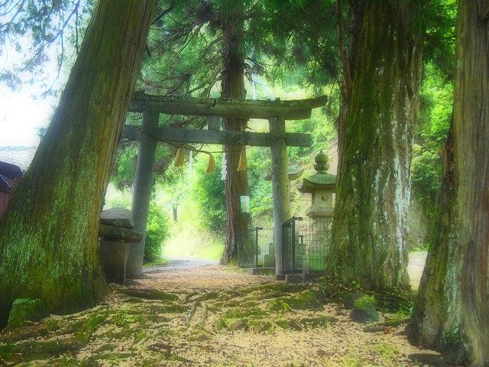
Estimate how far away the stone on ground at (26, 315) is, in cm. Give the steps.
Edges: (6, 325), (47, 313)
Physical span ≈ 33.7 cm
Apparent span = sqrt((47 - 6)^2 + (325 - 313)^2) = 43 px
Focal length ≈ 420 px
Depth = focal length * physical span / apparent span = 420 * 33.7 / 43 = 329.2 cm
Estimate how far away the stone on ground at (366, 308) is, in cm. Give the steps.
Edges: (350, 316), (379, 316)
Physical span ≈ 26.4 cm
Apparent span = 379 - 350 = 29 px
Depth = focal length * physical span / apparent span = 420 * 26.4 / 29 = 382.3 cm
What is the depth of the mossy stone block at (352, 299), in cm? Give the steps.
Edges: (361, 293), (346, 308)
Physical span ≈ 21.2 cm
Apparent span = sqrt((361 - 346)^2 + (308 - 293)^2) = 21 px
Depth = focal length * physical span / apparent span = 420 * 21.2 / 21 = 424.0 cm
